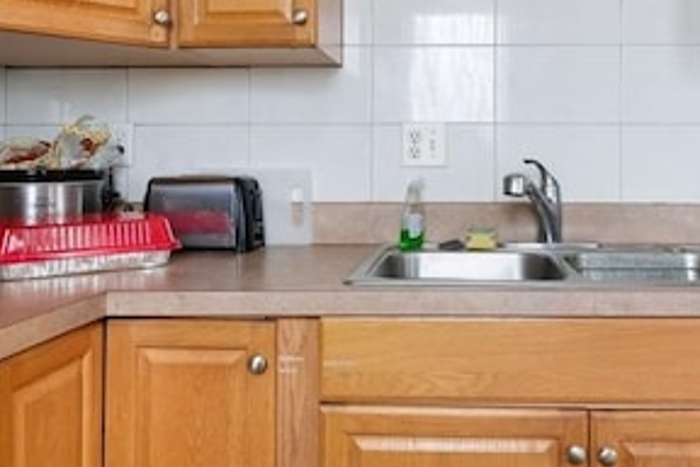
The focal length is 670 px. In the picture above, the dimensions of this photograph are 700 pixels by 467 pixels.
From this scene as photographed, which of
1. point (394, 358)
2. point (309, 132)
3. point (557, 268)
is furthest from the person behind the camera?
point (309, 132)

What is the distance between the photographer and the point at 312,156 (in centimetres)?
176

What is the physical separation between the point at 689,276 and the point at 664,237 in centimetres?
14

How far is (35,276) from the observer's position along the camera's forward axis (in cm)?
132

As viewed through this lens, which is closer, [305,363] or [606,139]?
[305,363]

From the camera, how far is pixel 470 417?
1.14 metres

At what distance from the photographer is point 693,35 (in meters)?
1.56

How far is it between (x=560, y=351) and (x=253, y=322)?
0.51m

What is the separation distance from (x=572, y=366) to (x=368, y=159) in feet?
2.71

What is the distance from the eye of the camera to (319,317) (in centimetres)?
117

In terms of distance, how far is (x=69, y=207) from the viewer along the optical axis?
1.45 meters

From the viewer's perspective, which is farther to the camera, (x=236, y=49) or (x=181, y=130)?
(x=181, y=130)

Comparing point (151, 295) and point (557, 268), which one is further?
point (557, 268)

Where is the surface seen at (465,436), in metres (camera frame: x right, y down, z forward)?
(0.20, 0.33, 1.14)

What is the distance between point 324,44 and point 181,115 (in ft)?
1.61

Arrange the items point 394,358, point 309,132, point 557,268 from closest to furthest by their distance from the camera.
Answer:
1. point 394,358
2. point 557,268
3. point 309,132

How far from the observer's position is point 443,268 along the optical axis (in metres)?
1.59

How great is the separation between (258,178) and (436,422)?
86 centimetres

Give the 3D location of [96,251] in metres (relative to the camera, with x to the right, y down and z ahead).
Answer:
(-0.47, 0.03, 1.37)

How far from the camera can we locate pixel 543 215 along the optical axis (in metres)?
1.59

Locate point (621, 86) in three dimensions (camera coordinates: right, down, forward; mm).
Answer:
(697, -377, 1611)

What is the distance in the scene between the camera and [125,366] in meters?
1.21

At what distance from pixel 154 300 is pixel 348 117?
29.6 inches
